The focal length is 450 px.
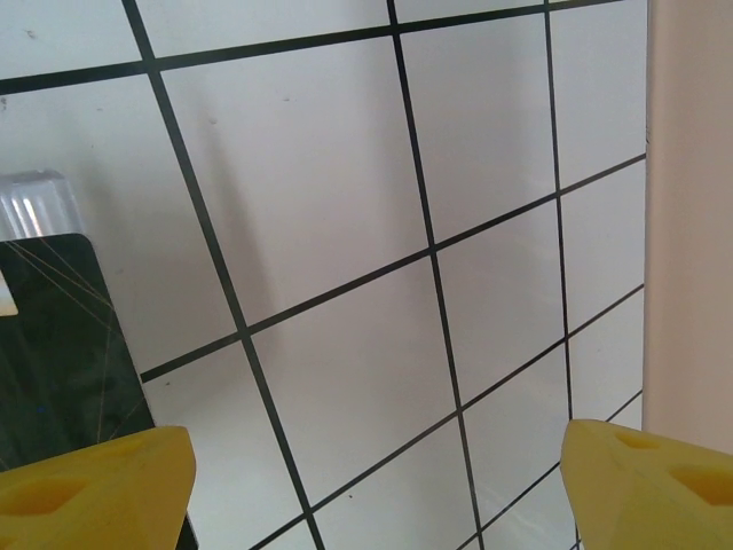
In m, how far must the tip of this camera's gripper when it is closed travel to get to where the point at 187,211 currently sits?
0.111

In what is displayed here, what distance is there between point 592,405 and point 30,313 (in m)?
0.356

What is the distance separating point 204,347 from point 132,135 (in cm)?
7.9

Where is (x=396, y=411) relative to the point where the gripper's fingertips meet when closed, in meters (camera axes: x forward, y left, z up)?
(0.142, -0.014, -0.034)

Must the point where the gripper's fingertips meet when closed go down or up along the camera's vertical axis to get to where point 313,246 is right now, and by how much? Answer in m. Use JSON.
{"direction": "up", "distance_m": 0.048}

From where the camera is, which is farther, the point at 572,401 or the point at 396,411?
the point at 572,401

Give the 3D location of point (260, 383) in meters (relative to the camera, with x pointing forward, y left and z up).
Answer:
(0.189, 0.044, -0.043)

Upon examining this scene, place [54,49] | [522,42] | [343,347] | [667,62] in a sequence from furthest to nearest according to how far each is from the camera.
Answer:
[667,62] > [522,42] > [343,347] > [54,49]

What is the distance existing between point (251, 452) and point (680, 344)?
0.357 meters

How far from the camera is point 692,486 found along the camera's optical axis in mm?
69

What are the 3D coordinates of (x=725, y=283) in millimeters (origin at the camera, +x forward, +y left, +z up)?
(332, -267, -3)

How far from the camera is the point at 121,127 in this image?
14.4cm

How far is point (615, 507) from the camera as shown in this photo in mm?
73

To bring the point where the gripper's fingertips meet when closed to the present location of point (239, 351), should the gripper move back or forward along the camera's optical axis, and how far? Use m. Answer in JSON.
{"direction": "forward", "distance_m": 0.088}

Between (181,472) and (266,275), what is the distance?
9.9 centimetres

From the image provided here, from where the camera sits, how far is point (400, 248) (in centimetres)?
21.4

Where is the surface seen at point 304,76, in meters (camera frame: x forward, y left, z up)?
(0.173, 0.024, 0.078)

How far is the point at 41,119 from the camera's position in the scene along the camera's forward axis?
0.133 m

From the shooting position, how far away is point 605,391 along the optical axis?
35.1cm

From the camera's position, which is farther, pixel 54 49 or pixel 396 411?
pixel 396 411

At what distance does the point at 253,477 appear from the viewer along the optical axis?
7.72 inches

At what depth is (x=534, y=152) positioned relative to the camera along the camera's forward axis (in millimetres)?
252

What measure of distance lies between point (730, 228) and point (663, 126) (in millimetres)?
87

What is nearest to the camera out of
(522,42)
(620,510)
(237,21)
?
(620,510)

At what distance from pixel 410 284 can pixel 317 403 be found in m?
0.071

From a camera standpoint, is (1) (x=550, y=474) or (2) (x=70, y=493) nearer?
(2) (x=70, y=493)

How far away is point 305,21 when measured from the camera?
169 millimetres
